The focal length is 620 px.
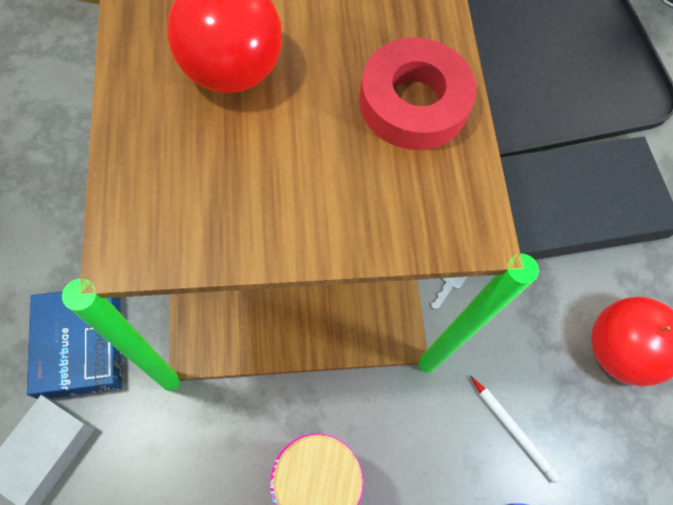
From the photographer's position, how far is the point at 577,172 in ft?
2.117

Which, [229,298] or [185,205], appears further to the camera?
[229,298]

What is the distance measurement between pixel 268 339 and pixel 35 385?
0.206m

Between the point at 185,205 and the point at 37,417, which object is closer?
the point at 185,205

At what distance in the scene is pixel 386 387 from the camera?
0.578m

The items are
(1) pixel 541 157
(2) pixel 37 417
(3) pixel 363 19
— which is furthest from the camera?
(1) pixel 541 157

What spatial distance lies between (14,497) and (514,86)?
0.644 meters

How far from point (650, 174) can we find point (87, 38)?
2.089 ft

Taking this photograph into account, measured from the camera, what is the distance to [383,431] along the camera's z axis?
563 millimetres

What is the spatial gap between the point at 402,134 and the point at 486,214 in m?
0.067

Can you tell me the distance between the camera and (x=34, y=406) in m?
0.518

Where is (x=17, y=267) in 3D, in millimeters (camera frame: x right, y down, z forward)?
(-312, 15, 597)

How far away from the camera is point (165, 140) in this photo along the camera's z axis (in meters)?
0.360

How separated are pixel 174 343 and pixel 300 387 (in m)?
0.124

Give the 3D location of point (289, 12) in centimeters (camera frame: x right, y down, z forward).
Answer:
(-3.1, -15.7, 40.1)

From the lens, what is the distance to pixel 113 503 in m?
0.525

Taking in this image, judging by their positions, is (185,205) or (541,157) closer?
(185,205)

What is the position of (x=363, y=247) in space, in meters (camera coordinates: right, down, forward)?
(0.015, -0.003, 0.343)

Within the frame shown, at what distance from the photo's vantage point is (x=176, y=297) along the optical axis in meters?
0.587

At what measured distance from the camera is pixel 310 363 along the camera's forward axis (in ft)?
1.879

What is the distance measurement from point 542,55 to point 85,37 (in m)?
0.531

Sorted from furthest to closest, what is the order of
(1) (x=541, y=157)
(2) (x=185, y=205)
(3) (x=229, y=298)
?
(1) (x=541, y=157) > (3) (x=229, y=298) > (2) (x=185, y=205)

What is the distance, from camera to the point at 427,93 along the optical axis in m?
0.384
